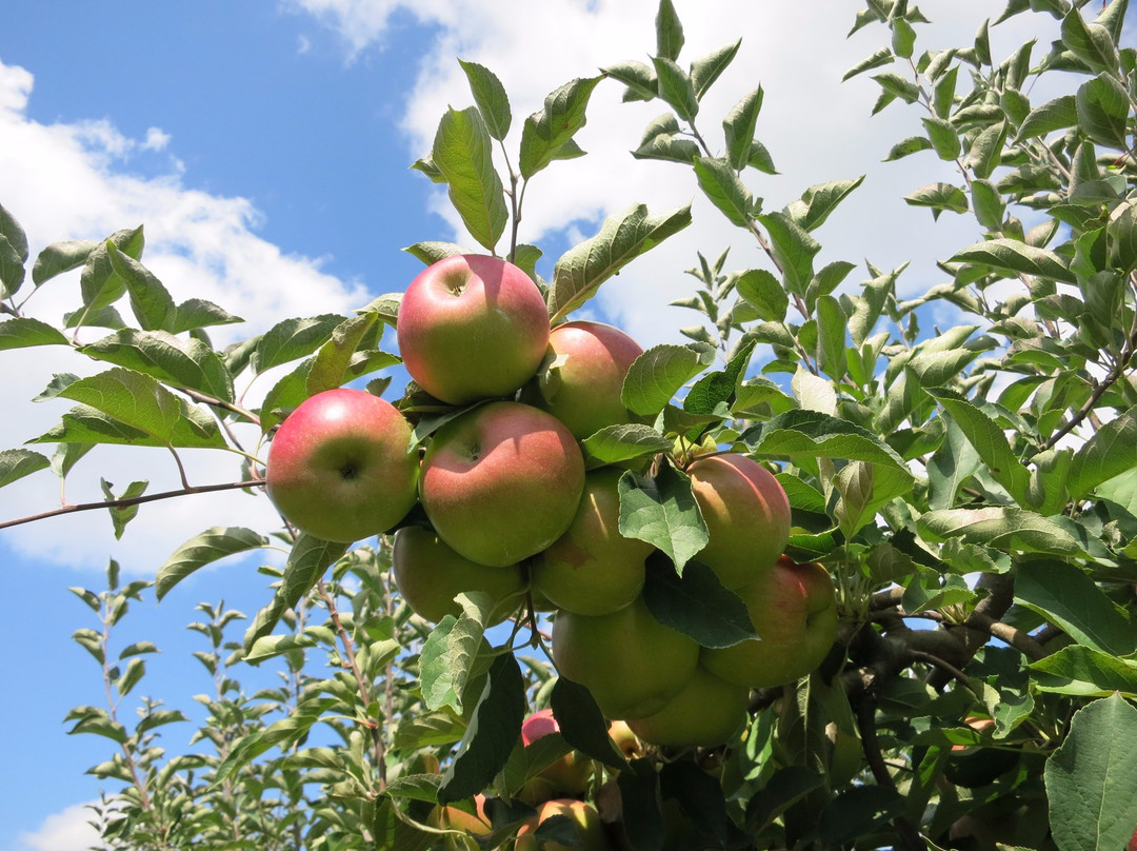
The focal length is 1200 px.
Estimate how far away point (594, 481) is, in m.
0.575
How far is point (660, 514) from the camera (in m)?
0.518
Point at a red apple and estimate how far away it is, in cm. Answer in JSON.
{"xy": [501, 482], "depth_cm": 52.6}
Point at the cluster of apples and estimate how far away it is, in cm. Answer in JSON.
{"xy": [549, 506], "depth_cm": 53.6}
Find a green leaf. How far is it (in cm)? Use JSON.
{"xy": [133, 413], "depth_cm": 58.3}
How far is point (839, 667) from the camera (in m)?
0.660
